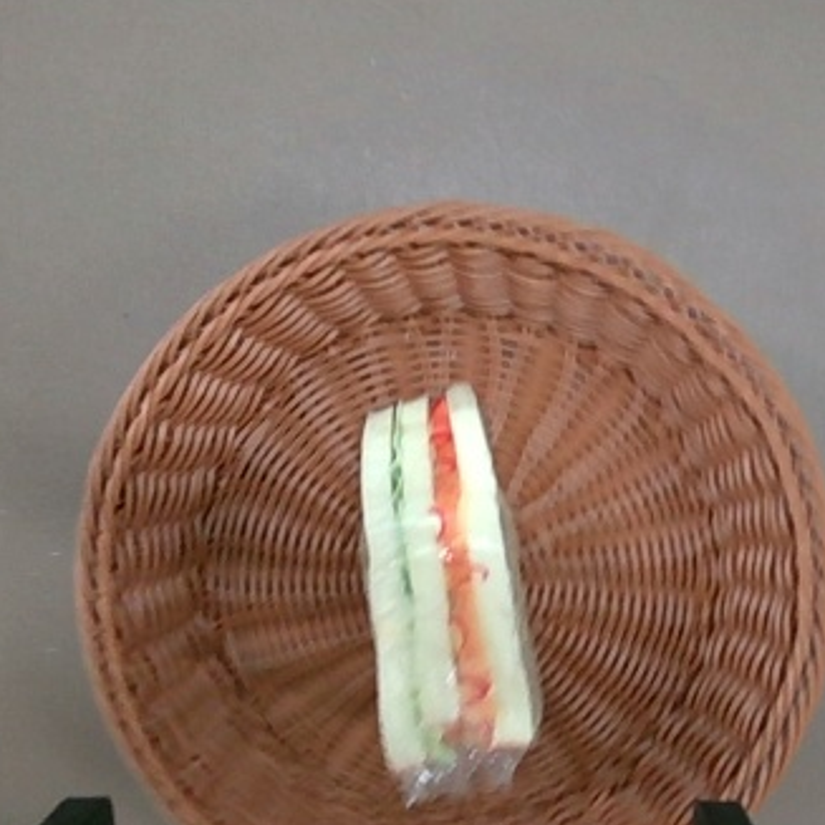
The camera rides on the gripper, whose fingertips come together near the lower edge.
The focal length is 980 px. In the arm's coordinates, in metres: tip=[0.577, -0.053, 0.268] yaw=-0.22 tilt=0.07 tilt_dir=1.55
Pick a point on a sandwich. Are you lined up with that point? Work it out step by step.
Sandwich: at (447, 599)
Where the gripper would land: (451, 611)
Error right in the image ≈ -0.002 m
Error up in the image ≈ 0.004 m
Image right, in the arm's axes = (cos(yaw), sin(yaw)) = (cos(-0.22), sin(-0.22)) = (0.976, -0.218)
Image up, in the arm's axes = (-sin(yaw), cos(yaw)) = (0.218, 0.976)
Move = error right × image right + error up × image up = -0.002 × (0.976, -0.218) + 0.004 × (0.218, 0.976) = (-0.001, 0.004) m
New position = tip + move = (0.577, -0.053) + (-0.001, 0.004) = (0.576, -0.049) m
Distance to move = √((-0.001)² + 0.004²) = 0.004 m
Lined up (within 0.02 m)? 0.004 < 0.02, so yes
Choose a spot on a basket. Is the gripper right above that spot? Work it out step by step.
Basket: at (679, 541)
Where the gripper would land: (451, 611)
Error right in the image ≈ 0.093 m
Error up in the image ≈ 0.011 m
Image right, in the arm's axes = (cos(yaw), sin(yaw)) = (cos(-0.22), sin(-0.22)) = (0.976, -0.218)
Image up, in the arm's axes = (-sin(yaw), cos(yaw)) = (0.218, 0.976)
Move = error right × image right + error up × image up = 0.093 × (0.976, -0.218) + 0.011 × (0.218, 0.976) = (0.093, -0.010) m
New position = tip + move = (0.577, -0.053) + (0.093, -0.010) = (0.670, -0.063) m
Distance to move = √(0.093² + (-0.010)²) = 0.094 m
Lined up (within 0.02 m)? 0.094 ≥ 0.02, so no
